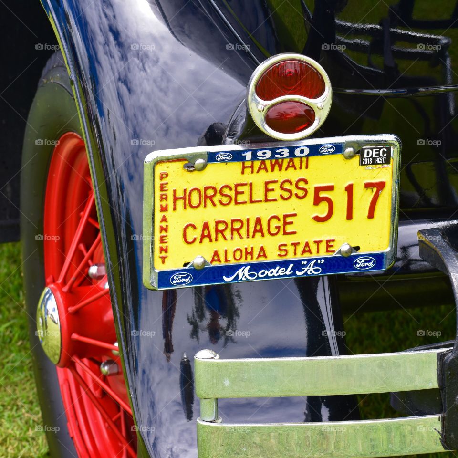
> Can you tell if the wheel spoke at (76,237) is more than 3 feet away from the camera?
yep
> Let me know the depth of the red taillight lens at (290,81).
about 4.1 feet
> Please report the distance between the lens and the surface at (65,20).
about 4.5 feet
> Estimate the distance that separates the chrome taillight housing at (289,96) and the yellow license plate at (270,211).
about 0.5 feet
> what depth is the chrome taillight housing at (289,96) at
about 4.1 feet
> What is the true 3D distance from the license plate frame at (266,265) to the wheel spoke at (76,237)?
about 1.8 feet
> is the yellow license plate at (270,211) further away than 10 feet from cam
nope
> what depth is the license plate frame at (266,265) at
about 4.3 feet
